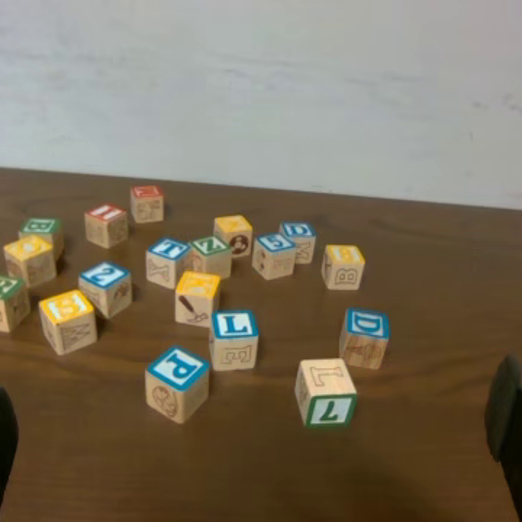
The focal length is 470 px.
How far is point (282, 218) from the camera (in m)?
0.554
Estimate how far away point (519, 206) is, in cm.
63.3
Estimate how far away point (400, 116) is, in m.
0.573
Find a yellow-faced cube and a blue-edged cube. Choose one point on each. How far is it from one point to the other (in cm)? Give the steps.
Yellow-faced cube: pixel (67, 311), depth ~ 33.0 cm
Blue-edged cube: pixel (234, 331), depth ~ 32.3 cm
Difference in the image plane ~ 11.8 cm
Depth difference = 33.0 - 32.3 = 0.7 cm
Total distance = sqrt(difference in the image plane**2 + depth difference**2) = sqrt(11.8**2 + 0.7**2) = 11.8 cm
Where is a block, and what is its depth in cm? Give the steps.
Position in the image: (180, 370)
Edge pixels: (152, 407), (201, 358)
Size in the image = sqrt((201 - 152)**2 + (407 - 358)**2) = 69 px
True size ~ 4.4 cm
Distance = focal length * true size / size in the image = 470 * 4.4 / 69 = 30.0 cm
